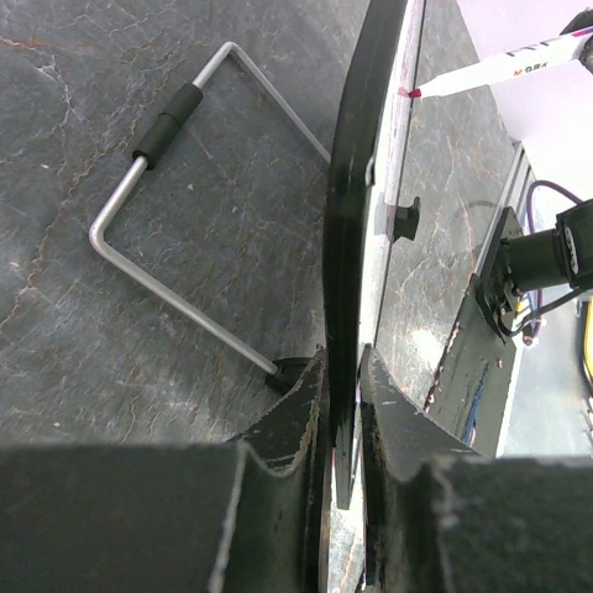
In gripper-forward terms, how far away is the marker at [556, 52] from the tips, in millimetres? 120mm
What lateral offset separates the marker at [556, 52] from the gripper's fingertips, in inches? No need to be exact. right by 3in
